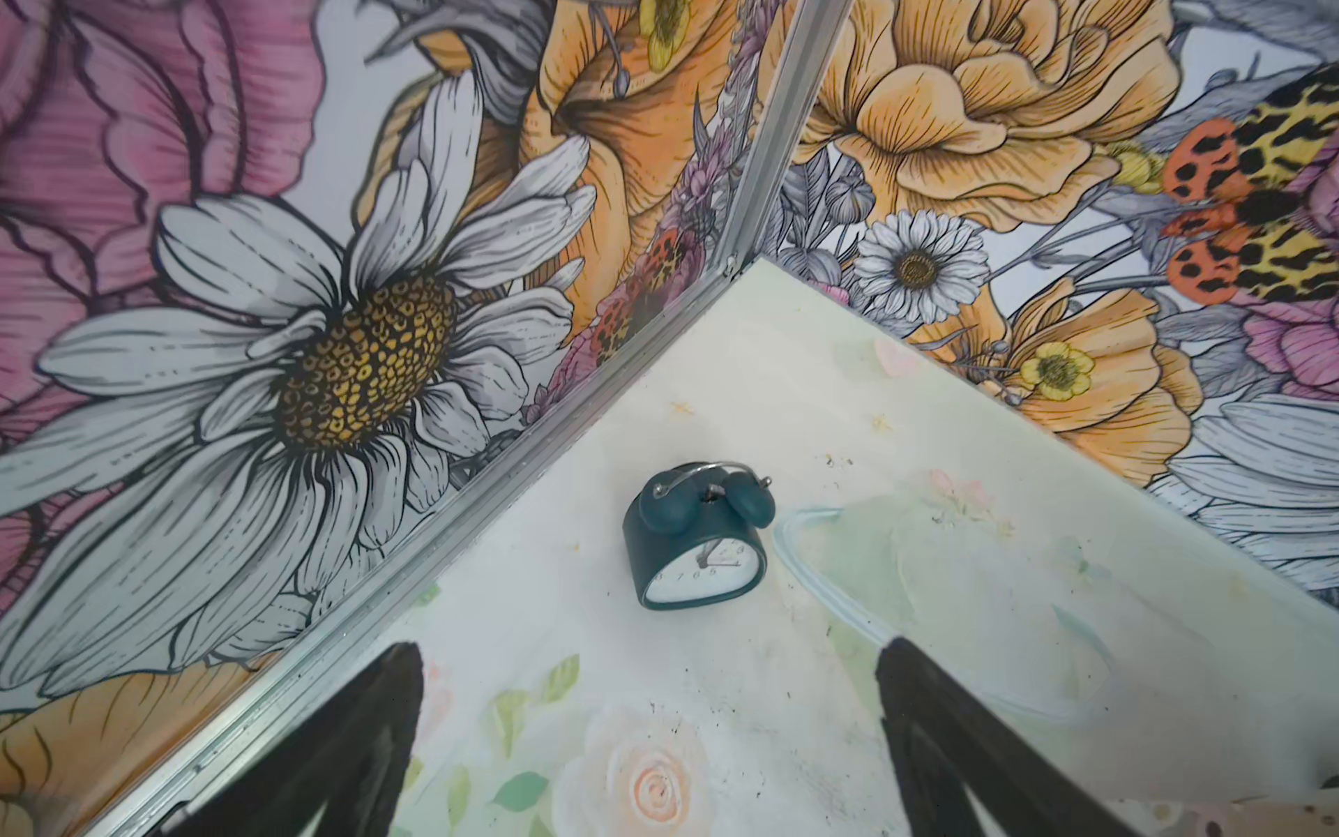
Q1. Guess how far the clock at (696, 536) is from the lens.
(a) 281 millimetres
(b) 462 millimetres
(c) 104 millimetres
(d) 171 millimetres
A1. (a)

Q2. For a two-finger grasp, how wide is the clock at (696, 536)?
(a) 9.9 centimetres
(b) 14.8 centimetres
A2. (a)

